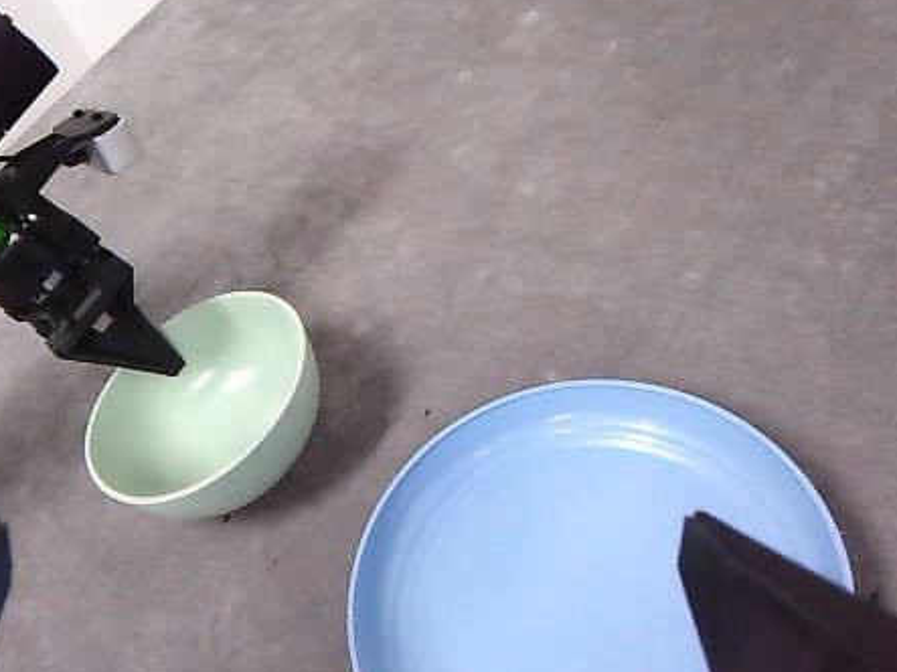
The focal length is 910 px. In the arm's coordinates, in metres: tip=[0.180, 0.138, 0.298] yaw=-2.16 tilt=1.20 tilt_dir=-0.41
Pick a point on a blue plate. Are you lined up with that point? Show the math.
Blue plate: pixel (592, 594)
Spot straight below the gripper: below the picture
Gap right in the picture ≈ -0.003 m
Gap up in the picture ≈ 0.130 m
Picture right, in the arm's axes = (cos(yaw), sin(yaw)) = (cos(-2.16), sin(-2.16)) = (-0.556, -0.831)
Picture up, in the arm's axes = (-sin(yaw), cos(yaw)) = (0.831, -0.556)
Move = gap right · picture right + gap up · picture up = -0.003 · (-0.556, -0.831) + 0.130 · (0.831, -0.556) = (0.110, -0.070) m
Target = tip + move = (0.180, 0.138) + (0.110, -0.070) = (0.290, 0.068) m
Length of the move = √(0.110² + (-0.070)²) = 0.130 m
Lined up (within 0.02 m)? 0.130 ≥ 0.02, so no
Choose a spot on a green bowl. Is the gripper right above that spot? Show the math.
Green bowl: pixel (217, 420)
Spot straight below the gripper: below the picture
Gap right in the picture ≈ -0.188 m
Gap up in the picture ≈ 0.269 m
Picture right, in the arm's axes = (cos(yaw), sin(yaw)) = (cos(-2.16), sin(-2.16)) = (-0.556, -0.831)
Picture up, in the arm's axes = (-sin(yaw), cos(yaw)) = (0.831, -0.556)
Move = gap right · picture right + gap up · picture up = -0.188 · (-0.556, -0.831) + 0.269 · (0.831, -0.556) = (0.328, 0.007) m
Target = tip + move = (0.180, 0.138) + (0.328, 0.007) = (0.508, 0.145) m
Length of the move = √(0.328² + 0.007²) = 0.328 m
Lined up (within 0.02 m)? 0.328 ≥ 0.02, so no
